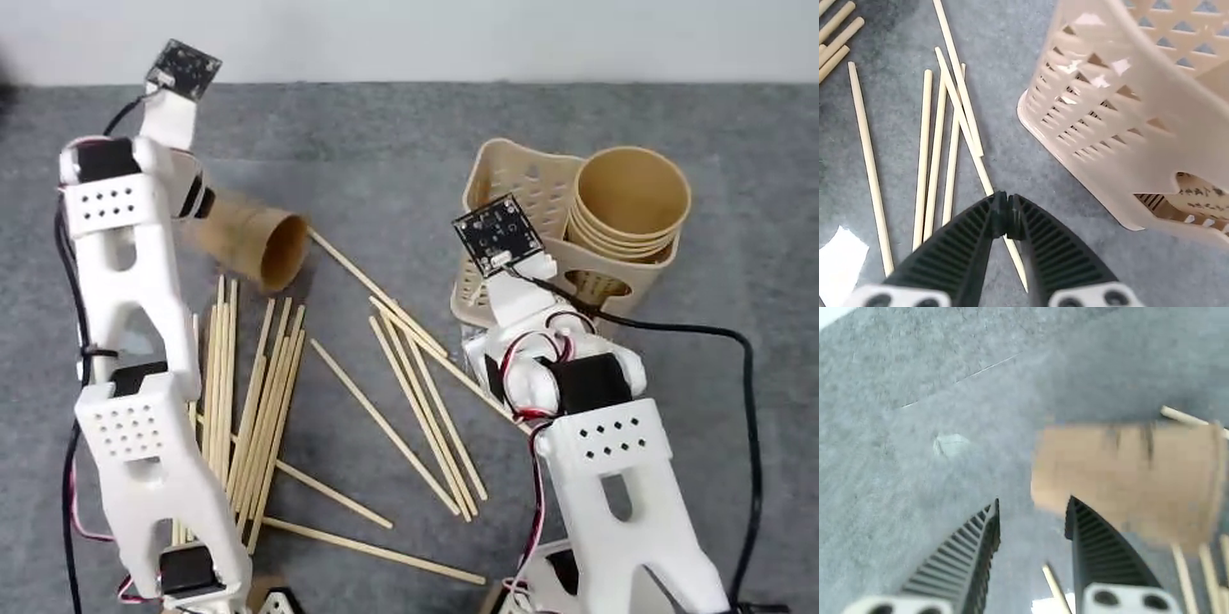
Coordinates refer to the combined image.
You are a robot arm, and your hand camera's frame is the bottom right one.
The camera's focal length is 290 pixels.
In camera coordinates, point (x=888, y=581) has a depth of 0.24 m.
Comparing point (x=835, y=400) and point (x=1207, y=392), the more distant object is point (x=835, y=400).
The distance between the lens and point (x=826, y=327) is 0.27 m.
